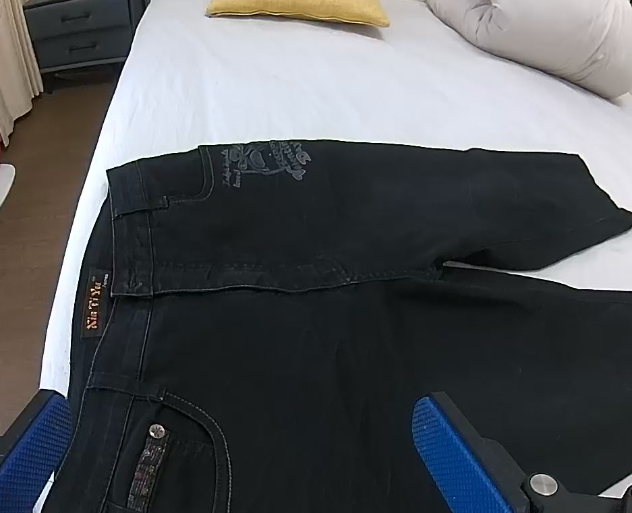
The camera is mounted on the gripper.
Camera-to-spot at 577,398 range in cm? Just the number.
36.2
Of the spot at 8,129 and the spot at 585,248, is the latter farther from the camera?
no
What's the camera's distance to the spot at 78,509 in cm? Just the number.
23.2
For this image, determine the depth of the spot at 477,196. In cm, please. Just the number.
52.8
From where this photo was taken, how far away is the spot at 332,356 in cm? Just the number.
35.6
